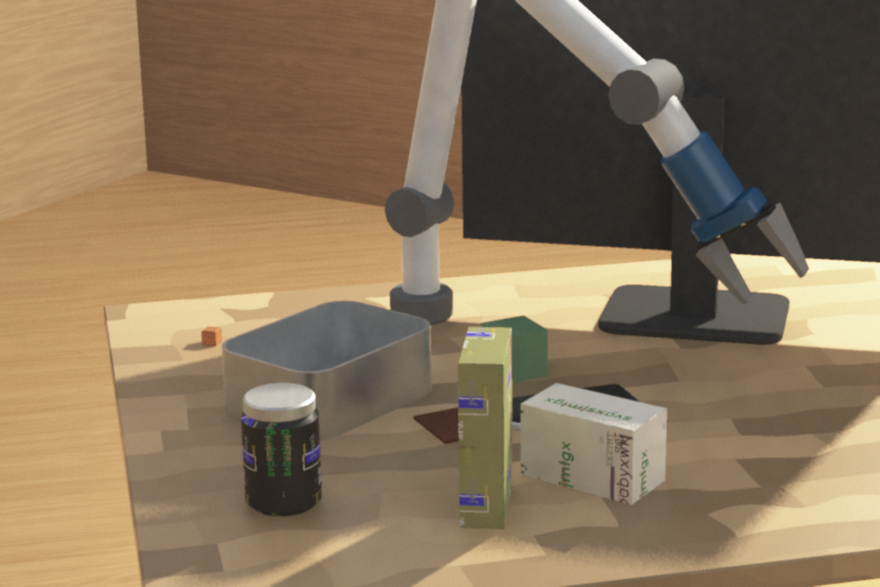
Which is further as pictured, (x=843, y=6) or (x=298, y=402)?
(x=843, y=6)

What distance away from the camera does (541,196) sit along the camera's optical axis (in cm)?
223.9

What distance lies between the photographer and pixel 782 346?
2140 mm

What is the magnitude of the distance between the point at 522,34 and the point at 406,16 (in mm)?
2941

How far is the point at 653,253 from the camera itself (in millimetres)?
4835

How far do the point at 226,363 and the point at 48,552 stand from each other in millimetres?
1409

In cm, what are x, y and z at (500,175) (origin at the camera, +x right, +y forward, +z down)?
(7.4, 224.4, -14.4)

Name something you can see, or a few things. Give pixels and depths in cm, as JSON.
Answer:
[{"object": "block", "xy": [211, 336], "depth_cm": 216.4}, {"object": "bin", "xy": [329, 347], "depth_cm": 209.5}]

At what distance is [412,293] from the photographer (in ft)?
7.321

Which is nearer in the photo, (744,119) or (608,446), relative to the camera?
(608,446)

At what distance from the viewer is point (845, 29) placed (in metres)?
2.087

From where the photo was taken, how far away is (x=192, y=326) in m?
2.235

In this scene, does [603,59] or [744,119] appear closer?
[603,59]

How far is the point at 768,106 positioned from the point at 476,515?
27.92 inches

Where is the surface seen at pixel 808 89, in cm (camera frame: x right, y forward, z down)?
(42.6, 211.8, -23.6)

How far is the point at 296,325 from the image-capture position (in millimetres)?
2046

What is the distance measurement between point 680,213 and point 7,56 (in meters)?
3.386

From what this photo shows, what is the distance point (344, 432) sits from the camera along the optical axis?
6.268 feet
